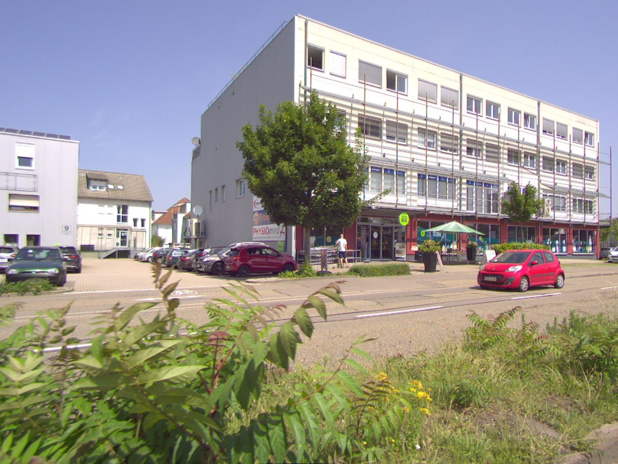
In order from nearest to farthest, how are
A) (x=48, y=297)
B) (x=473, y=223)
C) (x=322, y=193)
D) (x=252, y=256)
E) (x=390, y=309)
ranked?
(x=390, y=309), (x=48, y=297), (x=322, y=193), (x=252, y=256), (x=473, y=223)

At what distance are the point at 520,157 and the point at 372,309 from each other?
3188 cm

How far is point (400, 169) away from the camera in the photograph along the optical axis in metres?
26.9

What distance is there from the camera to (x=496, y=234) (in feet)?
107

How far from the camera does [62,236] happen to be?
27769 millimetres

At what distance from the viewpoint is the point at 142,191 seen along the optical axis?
52.0 meters

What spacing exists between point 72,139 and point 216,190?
11.9m

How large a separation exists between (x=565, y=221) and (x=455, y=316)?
123 ft

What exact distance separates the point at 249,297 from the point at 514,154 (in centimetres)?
3242

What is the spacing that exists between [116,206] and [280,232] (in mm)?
42259

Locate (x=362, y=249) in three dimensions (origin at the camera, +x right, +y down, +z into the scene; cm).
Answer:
(346, 112, 2496)

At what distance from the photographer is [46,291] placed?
35.7 ft

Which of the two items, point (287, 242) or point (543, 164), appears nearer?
point (287, 242)

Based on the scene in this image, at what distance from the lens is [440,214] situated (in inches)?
1135

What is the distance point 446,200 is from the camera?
96.3 feet

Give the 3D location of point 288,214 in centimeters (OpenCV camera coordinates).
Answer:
(-84, -69, 1518)

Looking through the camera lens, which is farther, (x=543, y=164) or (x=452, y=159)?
(x=543, y=164)

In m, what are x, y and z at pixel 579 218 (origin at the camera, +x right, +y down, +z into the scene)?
(26.16, -1.27, 37.37)

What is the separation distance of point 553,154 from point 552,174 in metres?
1.90

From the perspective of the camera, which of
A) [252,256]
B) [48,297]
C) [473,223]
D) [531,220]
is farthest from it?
[531,220]

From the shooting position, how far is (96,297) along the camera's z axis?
10.3m

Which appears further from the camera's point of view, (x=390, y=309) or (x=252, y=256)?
(x=252, y=256)

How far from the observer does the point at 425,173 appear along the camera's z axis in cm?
2825
